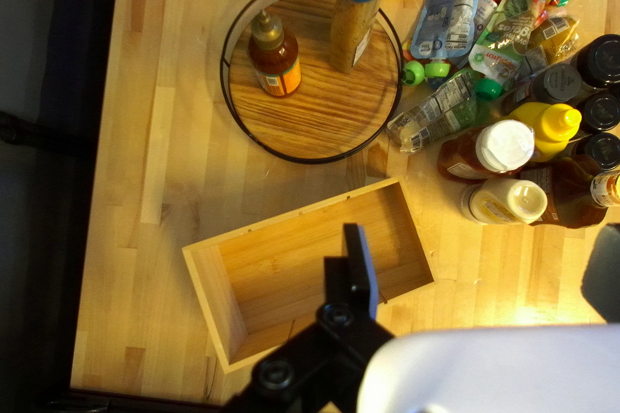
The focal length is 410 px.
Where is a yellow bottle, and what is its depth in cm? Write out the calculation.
Position in the image: (553, 120)
Edges: (532, 102), (564, 148)
Size in pixels = √((564 − 532)² + (148 − 102)²) = 56 px
Actual size ≈ 6.3 cm
Depth = focal length × actual size ÷ size in pixels = 410 × 6.3 ÷ 56 = 46.1 cm
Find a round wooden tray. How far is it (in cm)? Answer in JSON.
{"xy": [314, 126], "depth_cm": 55.1}
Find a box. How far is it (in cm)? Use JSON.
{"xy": [257, 264], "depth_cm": 56.2}
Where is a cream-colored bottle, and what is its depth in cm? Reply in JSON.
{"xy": [507, 202], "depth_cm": 43.6}
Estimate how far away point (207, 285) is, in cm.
46.2
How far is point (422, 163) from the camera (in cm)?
57.1
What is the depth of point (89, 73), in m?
0.788
